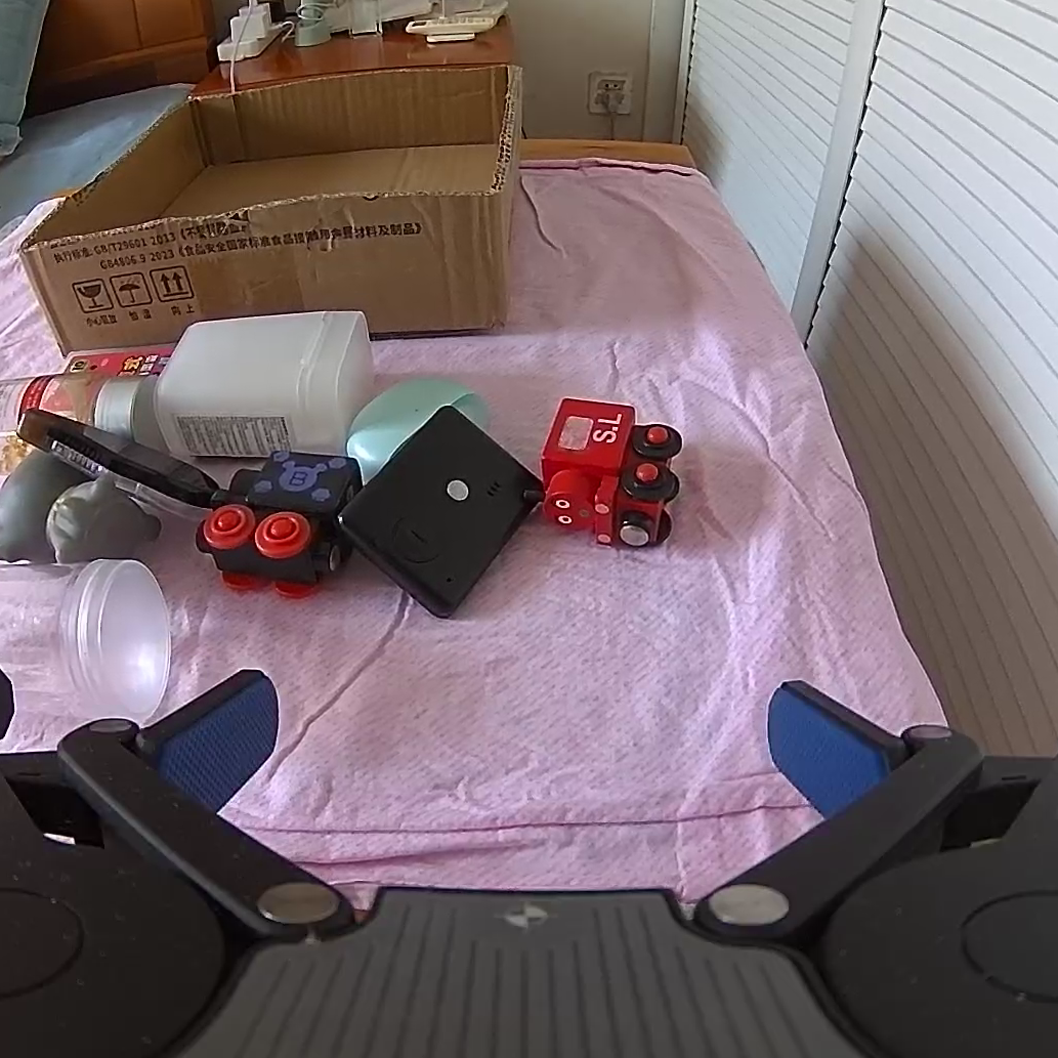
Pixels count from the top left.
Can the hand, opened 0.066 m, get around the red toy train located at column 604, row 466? Yes
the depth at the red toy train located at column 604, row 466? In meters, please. 0.268
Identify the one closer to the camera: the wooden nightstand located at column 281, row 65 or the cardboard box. cardboard box
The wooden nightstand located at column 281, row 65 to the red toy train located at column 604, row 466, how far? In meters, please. 1.024
